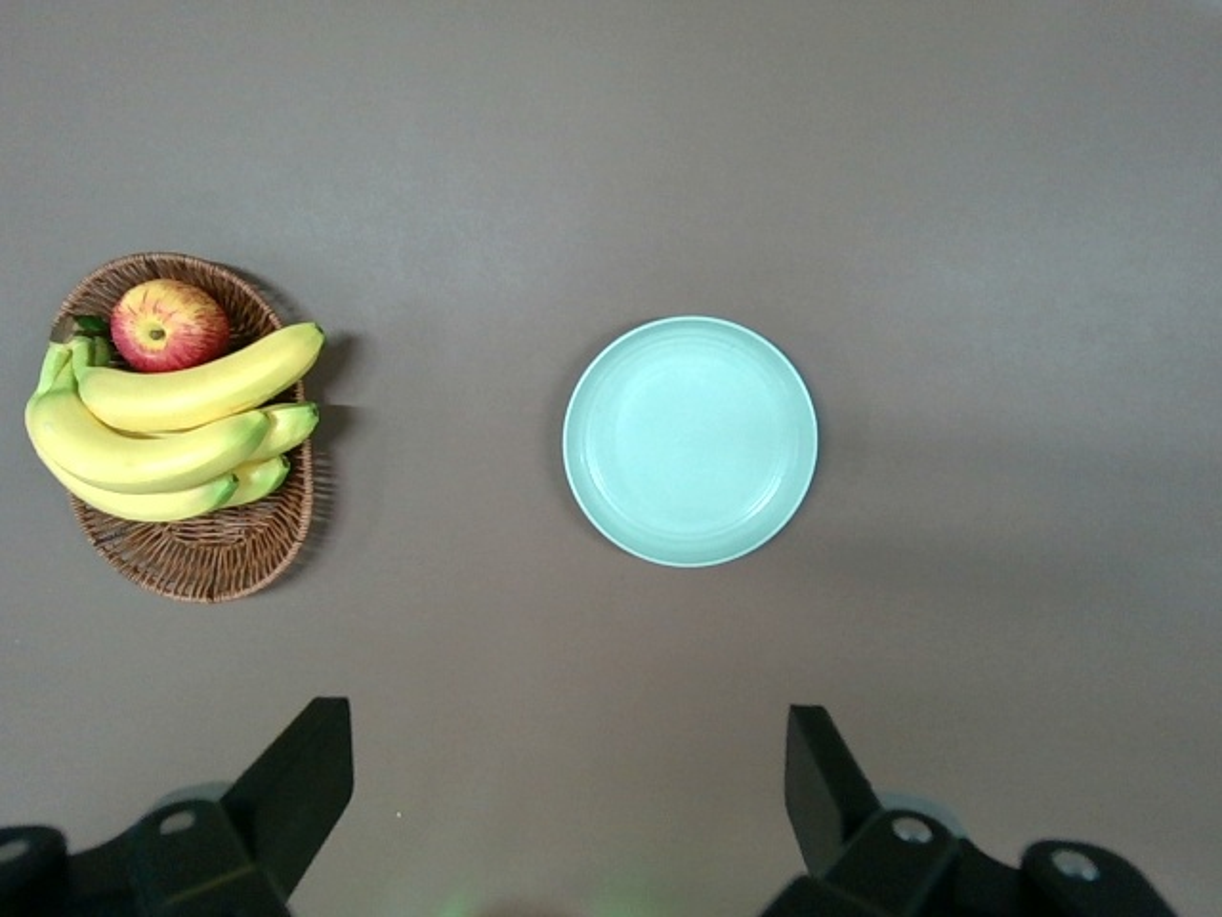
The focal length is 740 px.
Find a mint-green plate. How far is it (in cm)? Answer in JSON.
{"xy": [690, 421], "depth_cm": 59.6}
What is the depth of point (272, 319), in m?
0.560
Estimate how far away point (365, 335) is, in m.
0.595
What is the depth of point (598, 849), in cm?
67.6
